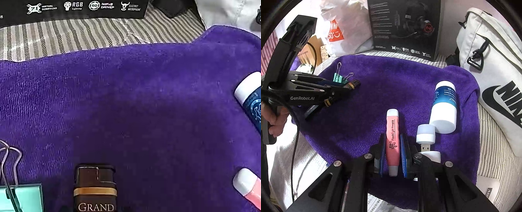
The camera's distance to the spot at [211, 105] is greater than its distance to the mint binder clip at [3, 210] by 0.106 metres.
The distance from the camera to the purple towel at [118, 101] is 0.172 metres.
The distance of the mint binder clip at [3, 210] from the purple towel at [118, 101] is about 0.107 metres.
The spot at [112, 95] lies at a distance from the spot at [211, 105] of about 0.089 metres.
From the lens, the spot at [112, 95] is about 0.171 metres away.
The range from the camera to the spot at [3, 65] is 0.132 metres.
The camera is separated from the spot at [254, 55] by 0.228 metres.
